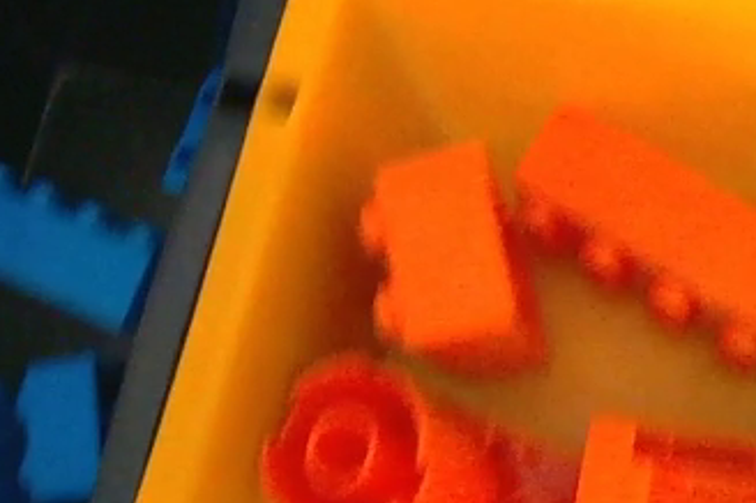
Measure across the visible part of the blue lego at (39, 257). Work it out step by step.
Actual size: about 2.3 cm
Endpoints: (25, 291), (61, 204)
Size in pixels = sqrt((61 - 25)^2 + (291 - 204)^2) = 94 px
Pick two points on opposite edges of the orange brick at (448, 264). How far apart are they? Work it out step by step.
Actual size: about 2.2 cm
Endpoints: (385, 279), (513, 250)
Size in pixels = sqrt((513 - 385)^2 + (279 - 250)^2) = 131 px
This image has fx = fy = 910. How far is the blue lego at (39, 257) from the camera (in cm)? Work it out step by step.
Depth = focal length * actual size / size in pixels = 910 * 2.3 / 94 = 22.3 cm
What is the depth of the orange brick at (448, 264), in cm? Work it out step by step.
Depth = focal length * actual size / size in pixels = 910 * 2.2 / 131 = 15.3 cm
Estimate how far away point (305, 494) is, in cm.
15.5
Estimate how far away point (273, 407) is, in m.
0.16
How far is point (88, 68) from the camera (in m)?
0.26
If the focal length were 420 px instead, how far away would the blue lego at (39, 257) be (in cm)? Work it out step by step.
Depth = focal length * actual size / size in pixels = 420 * 2.3 / 94 = 10.3 cm
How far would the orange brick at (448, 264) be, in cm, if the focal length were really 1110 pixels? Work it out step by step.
Depth = focal length * actual size / size in pixels = 1110 * 2.2 / 131 = 18.6 cm
